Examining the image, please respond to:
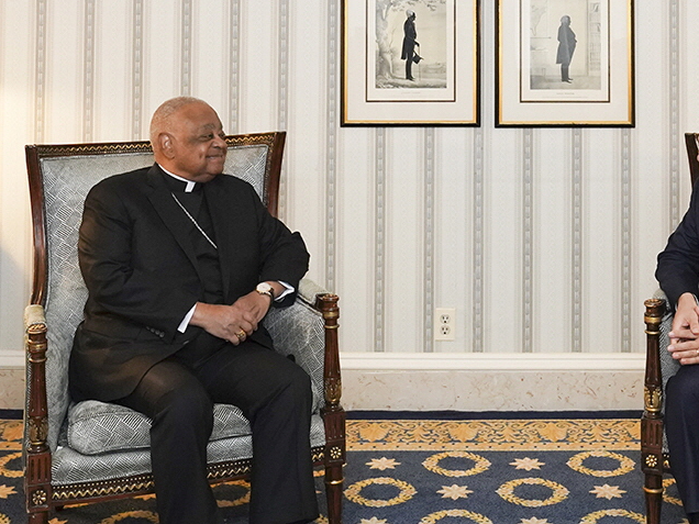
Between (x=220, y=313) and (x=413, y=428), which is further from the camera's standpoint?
(x=413, y=428)

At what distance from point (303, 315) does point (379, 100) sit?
140cm

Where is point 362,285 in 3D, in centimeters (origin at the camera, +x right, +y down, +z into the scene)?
(5, 9, 514)

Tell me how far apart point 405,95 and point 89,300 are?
170 cm

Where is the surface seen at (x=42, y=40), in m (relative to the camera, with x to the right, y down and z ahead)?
(-1.21, -0.88, 5.13)

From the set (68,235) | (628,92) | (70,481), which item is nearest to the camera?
(70,481)

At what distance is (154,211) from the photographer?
3.89 metres

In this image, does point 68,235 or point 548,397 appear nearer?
point 68,235

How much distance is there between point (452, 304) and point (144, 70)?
154 cm

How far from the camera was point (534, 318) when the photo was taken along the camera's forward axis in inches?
200

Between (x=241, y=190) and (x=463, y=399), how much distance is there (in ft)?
5.12

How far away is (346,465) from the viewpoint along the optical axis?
4.54m

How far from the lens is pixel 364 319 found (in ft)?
16.9

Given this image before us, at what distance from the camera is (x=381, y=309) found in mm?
5141

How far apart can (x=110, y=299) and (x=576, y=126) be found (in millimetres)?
2121

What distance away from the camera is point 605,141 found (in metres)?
4.96

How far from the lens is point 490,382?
5.11 metres

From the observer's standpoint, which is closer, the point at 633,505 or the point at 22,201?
the point at 633,505

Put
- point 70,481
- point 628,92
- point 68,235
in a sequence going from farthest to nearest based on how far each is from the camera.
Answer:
point 628,92 > point 68,235 > point 70,481

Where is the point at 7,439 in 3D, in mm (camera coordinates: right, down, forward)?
(-1298, 680, 4918)

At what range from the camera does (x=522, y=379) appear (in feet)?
16.7

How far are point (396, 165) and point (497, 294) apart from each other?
67 cm

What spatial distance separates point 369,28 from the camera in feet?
16.4
